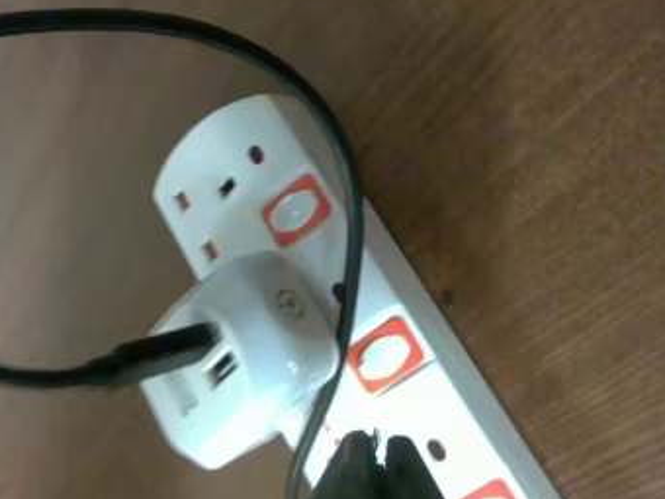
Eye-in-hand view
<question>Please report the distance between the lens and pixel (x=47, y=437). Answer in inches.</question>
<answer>14.6 in</answer>
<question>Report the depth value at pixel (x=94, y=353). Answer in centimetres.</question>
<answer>33.3 cm</answer>
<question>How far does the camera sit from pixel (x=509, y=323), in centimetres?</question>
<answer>19.0 cm</answer>
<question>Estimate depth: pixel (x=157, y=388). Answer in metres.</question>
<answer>0.203 m</answer>
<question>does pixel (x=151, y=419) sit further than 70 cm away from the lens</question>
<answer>No</answer>
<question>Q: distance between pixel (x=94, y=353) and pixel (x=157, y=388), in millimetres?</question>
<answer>146 mm</answer>
